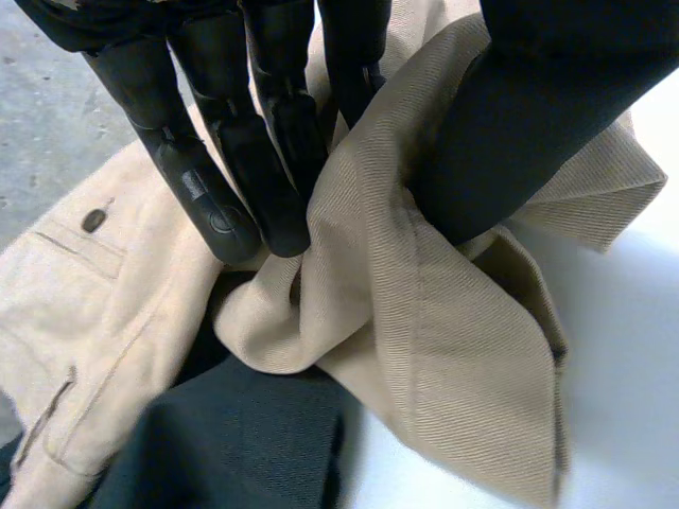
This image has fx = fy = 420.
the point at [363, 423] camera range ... 15 cm
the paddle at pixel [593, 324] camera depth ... no paddle in this image
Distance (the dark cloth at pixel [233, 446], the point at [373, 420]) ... 5 cm
